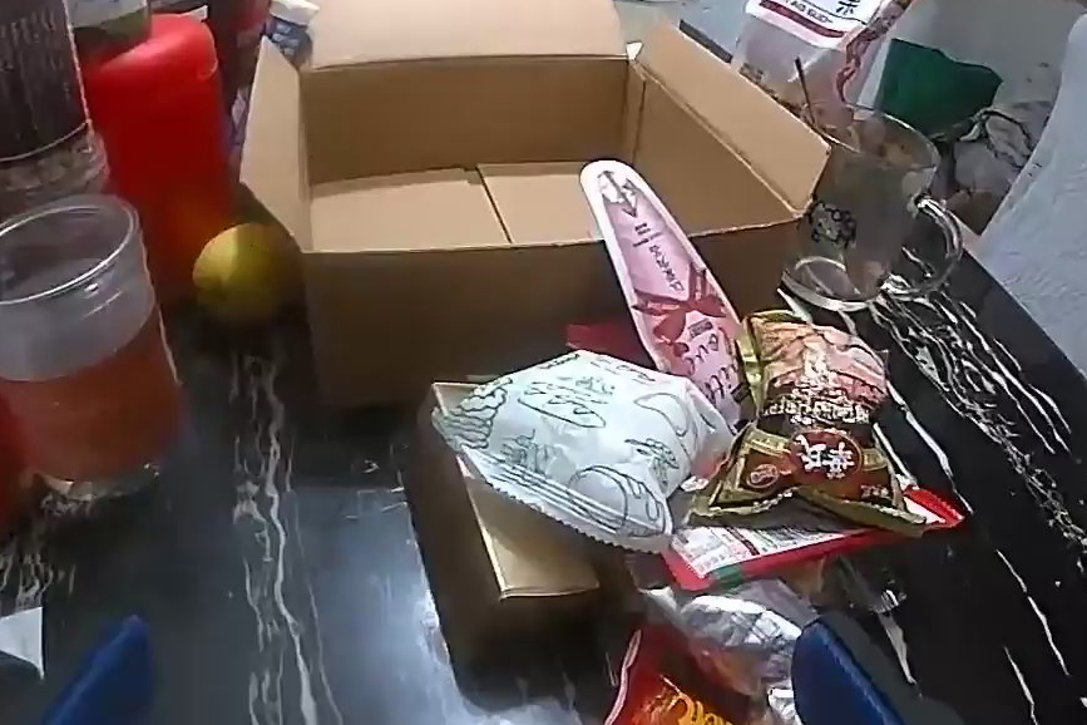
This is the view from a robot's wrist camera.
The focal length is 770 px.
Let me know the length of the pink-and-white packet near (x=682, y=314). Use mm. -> About 121 mm
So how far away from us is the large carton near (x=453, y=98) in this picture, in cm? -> About 50.6 cm
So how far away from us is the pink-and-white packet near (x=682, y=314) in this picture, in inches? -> About 12.1 in
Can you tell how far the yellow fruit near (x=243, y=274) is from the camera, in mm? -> About 379 mm
